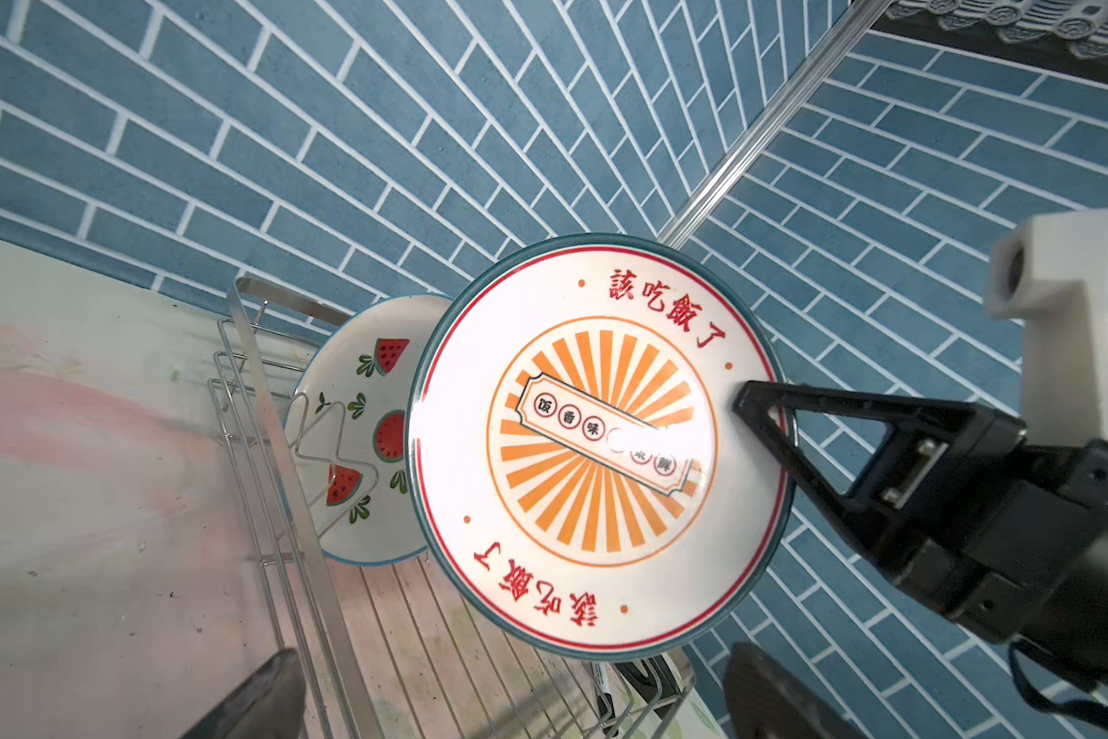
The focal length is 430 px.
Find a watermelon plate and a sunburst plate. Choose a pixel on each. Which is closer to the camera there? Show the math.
Watermelon plate: pixel (367, 428), depth ≈ 35.1 cm
Sunburst plate: pixel (594, 447), depth ≈ 21.1 cm
Depths: 21.1 < 35.1
Answer: sunburst plate
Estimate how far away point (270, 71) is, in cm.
39.1
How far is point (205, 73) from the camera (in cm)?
37.1
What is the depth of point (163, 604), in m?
0.255
